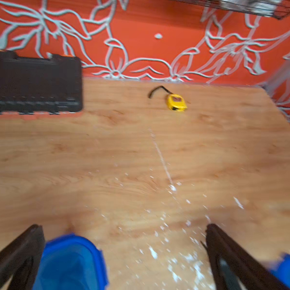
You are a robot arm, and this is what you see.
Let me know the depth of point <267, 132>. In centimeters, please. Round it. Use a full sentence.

Measured from the camera, point <267, 132> is 63 centimeters away.

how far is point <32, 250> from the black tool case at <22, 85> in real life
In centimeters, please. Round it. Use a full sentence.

The estimated distance from point <32, 250> to the black tool case at <22, 85> is 42 centimeters.

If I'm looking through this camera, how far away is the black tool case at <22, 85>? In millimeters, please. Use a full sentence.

The black tool case at <22, 85> sits 365 millimeters from the camera.

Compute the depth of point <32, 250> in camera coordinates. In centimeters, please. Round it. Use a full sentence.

The camera sees point <32, 250> at a depth of 8 centimeters.

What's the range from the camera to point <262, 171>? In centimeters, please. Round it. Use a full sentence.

The range from the camera to point <262, 171> is 53 centimeters.

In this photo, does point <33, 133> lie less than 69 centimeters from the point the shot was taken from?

Yes.

